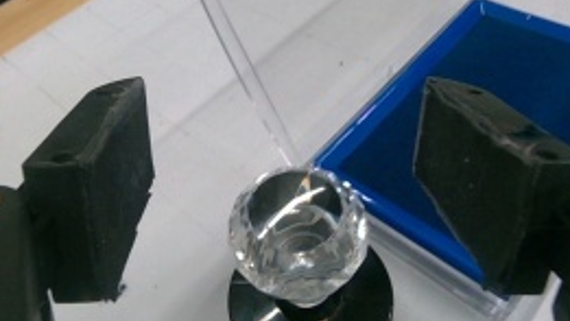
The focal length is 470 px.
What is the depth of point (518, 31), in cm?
22.0
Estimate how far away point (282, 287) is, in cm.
11.3
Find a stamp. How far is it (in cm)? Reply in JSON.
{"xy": [306, 265], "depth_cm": 11.0}
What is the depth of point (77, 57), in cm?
28.7
